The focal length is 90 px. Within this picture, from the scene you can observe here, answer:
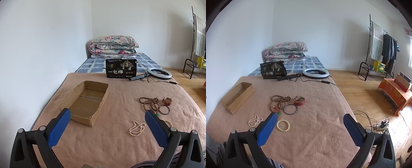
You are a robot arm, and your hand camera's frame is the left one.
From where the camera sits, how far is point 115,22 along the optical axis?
4.697ft

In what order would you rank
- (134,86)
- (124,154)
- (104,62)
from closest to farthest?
(124,154) < (134,86) < (104,62)

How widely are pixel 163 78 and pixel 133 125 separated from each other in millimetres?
544

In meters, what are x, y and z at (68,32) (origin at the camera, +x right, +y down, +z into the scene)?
(-0.332, -0.476, 0.702)

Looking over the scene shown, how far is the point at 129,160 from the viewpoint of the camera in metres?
0.213

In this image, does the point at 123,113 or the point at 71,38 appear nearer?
the point at 123,113

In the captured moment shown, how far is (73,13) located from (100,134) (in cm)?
109.1

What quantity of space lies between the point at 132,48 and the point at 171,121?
3.825 ft

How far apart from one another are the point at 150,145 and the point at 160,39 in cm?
199.0

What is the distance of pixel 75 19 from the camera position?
31.68 inches

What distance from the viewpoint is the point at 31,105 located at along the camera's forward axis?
0.358 metres

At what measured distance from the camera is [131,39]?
3.793 ft

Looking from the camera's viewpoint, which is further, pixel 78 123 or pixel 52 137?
pixel 78 123

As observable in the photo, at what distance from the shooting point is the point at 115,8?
4.182 ft

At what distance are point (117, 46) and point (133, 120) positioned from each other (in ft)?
3.748

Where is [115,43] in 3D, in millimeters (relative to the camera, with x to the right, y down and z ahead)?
(168, -582, 1209)

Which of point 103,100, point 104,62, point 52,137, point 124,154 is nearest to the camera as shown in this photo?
point 52,137

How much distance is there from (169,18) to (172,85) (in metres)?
1.803

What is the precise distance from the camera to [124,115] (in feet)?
1.285

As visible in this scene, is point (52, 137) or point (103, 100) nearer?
point (52, 137)

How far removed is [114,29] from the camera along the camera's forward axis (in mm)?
1509

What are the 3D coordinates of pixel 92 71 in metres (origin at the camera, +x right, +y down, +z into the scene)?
(-0.105, -0.124, 0.881)

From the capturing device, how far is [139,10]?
48.23 inches
